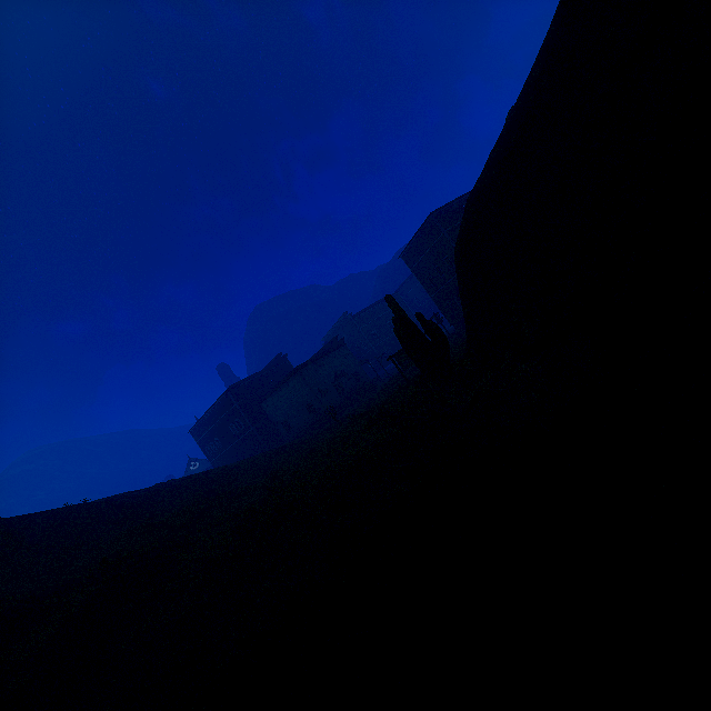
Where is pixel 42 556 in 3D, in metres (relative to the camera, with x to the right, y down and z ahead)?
(-16.92, 10.85, 19.23)

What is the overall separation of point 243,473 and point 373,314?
4021 centimetres

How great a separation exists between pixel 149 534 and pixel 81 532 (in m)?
7.62

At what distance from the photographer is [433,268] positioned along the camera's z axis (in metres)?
38.8

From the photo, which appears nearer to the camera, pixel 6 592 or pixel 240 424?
pixel 6 592

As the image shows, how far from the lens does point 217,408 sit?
50.7 m

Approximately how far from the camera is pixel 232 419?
49.4m

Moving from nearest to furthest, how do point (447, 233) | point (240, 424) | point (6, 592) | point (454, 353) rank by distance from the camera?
point (6, 592) < point (454, 353) < point (447, 233) < point (240, 424)

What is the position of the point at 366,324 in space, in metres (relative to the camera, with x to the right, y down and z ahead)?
(1.84, -5.33, 62.00)

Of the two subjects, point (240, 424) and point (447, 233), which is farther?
point (240, 424)

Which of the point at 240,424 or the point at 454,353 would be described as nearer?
the point at 454,353

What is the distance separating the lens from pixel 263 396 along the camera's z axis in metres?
51.0

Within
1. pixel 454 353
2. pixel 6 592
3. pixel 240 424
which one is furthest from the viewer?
pixel 240 424

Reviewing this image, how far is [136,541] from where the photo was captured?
17109 millimetres

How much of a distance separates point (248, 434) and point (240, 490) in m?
25.1

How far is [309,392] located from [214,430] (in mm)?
20250

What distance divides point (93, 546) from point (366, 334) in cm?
4677

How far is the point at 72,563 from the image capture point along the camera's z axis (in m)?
18.8

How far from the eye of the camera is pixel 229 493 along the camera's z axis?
2403cm

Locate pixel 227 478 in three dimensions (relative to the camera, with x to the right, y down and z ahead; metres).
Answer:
(-10.52, 10.07, 29.16)

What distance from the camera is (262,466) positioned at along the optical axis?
2942cm

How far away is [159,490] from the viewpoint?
2903 centimetres

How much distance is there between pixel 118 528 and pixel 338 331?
48734 millimetres
